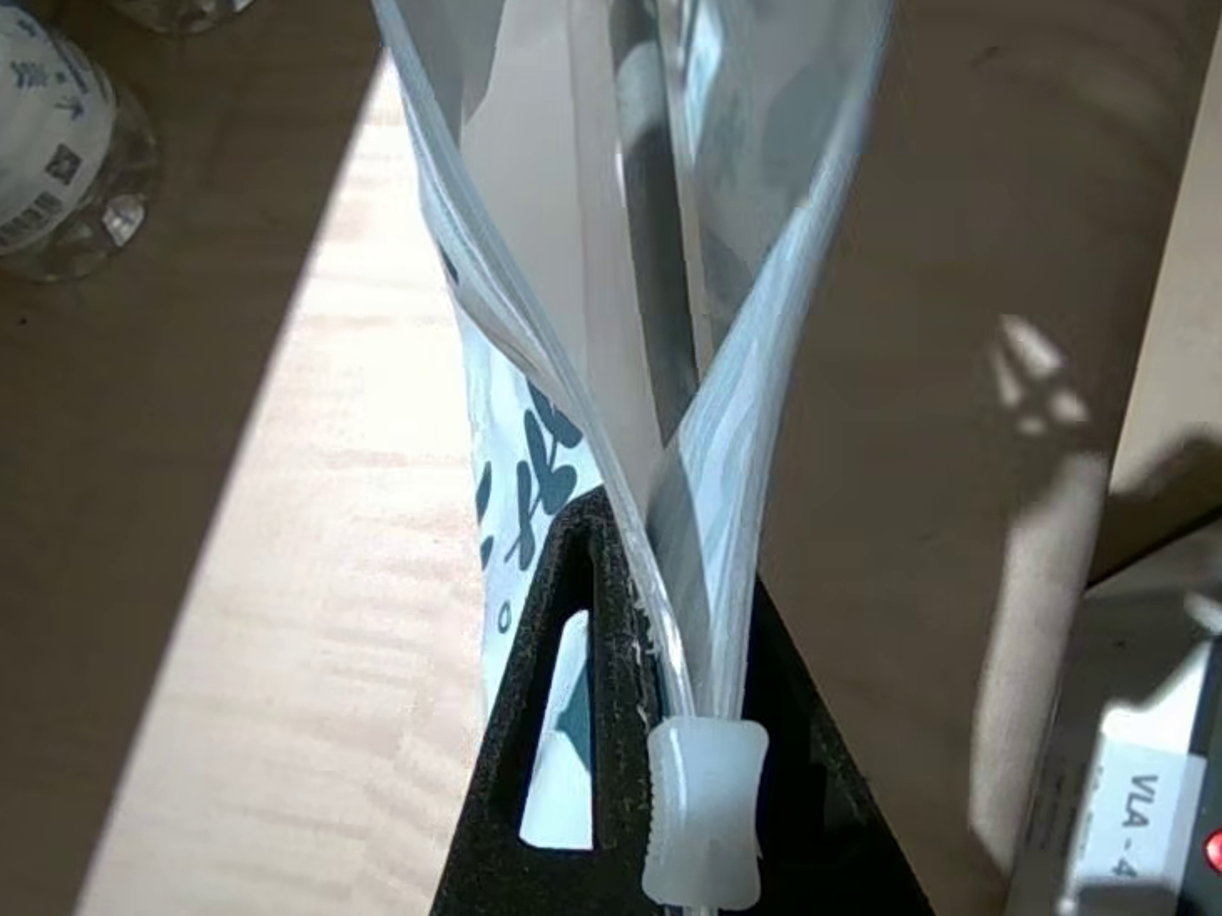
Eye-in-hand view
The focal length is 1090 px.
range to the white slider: 8 centimetres
